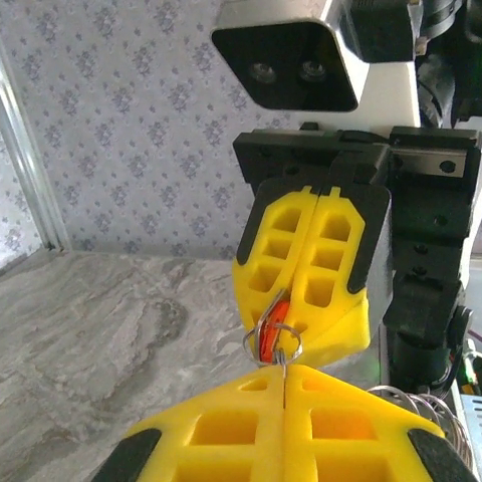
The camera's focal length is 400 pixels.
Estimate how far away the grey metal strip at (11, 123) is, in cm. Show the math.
Actual size ≈ 4.9 cm
Edges: (0, 128), (24, 119)
Apparent size = √((24 − 0)² + (128 − 119)²) = 26 px
Depth = focal length × actual size ÷ apparent size = 400 × 4.9 ÷ 26 = 75.4 cm
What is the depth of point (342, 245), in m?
0.136
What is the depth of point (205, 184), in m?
0.791
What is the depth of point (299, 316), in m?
0.131
